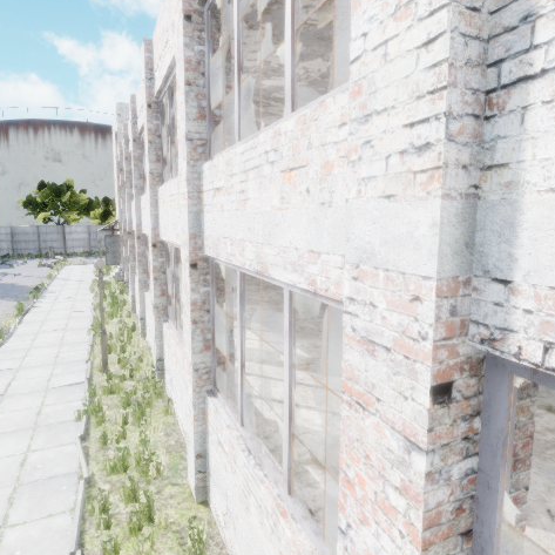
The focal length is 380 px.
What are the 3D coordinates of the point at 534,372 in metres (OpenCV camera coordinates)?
(0.99, 0.36, 1.53)

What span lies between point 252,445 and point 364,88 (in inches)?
157

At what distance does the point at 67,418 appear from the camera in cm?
860

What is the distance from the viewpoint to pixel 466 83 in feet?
4.72

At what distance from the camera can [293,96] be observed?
311 cm

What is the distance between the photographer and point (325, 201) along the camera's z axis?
8.30ft

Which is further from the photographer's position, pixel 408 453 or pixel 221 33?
pixel 221 33

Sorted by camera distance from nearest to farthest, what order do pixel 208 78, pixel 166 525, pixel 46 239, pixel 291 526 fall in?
pixel 291 526 < pixel 208 78 < pixel 166 525 < pixel 46 239

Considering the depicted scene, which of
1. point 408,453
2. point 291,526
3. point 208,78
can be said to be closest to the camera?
point 408,453

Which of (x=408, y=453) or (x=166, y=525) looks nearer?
(x=408, y=453)

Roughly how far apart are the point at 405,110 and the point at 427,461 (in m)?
1.47

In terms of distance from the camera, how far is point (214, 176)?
482 cm

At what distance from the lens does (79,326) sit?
619 inches

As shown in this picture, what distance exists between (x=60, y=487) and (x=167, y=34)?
8611 millimetres

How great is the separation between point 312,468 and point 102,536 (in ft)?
10.7

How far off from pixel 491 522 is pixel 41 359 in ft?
44.7

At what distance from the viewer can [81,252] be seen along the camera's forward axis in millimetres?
45594

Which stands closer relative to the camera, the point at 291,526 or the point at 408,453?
the point at 408,453

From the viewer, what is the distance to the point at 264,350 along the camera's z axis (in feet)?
32.4

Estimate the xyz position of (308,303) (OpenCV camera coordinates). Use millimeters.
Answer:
(1183, 1020, 15273)

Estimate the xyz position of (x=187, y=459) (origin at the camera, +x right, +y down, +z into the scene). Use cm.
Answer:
(-162, 322, 668)

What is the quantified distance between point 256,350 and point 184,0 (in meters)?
7.54

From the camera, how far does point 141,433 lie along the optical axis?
7.68 m
